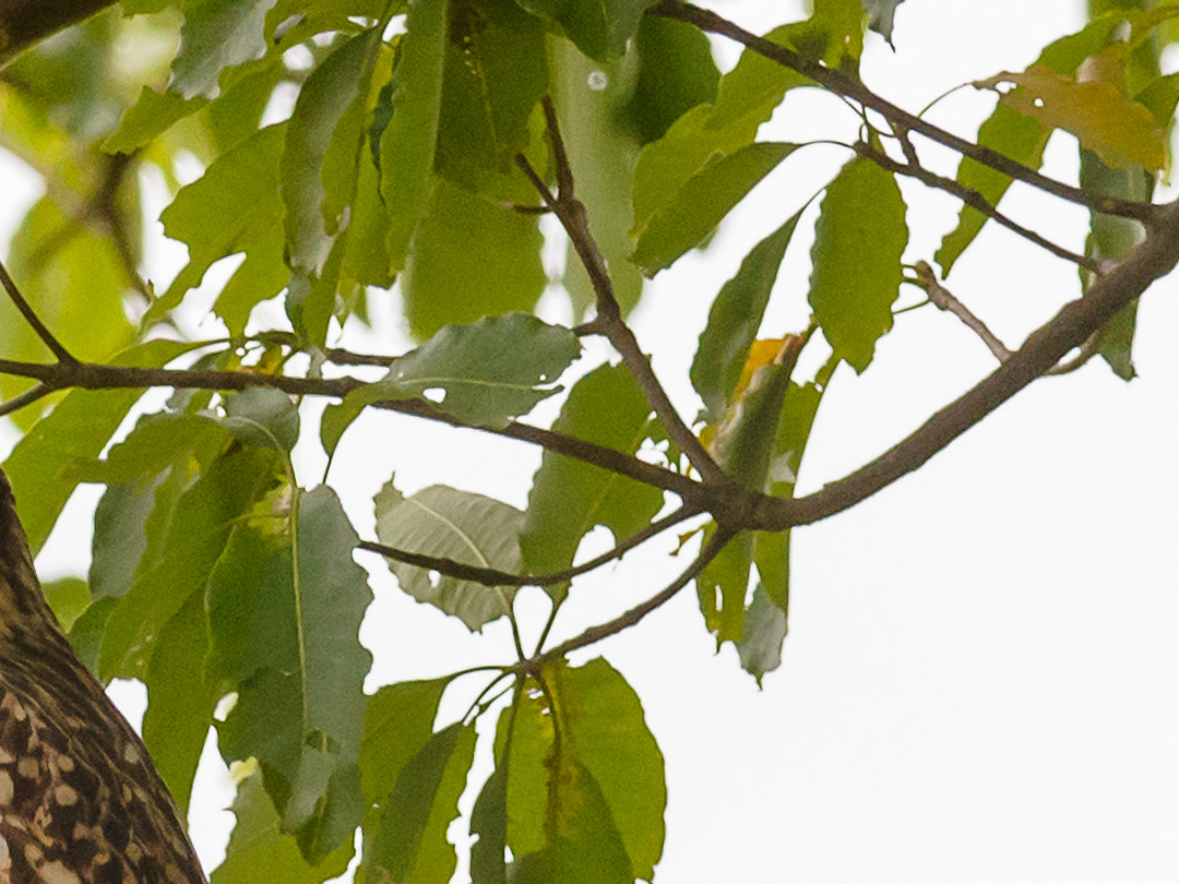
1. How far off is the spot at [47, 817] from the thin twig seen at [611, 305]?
About 31.1 cm.
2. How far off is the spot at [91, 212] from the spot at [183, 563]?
About 60.1 cm.
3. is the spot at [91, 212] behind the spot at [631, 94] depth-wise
yes
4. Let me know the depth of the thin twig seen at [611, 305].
It's about 97.2 cm away.
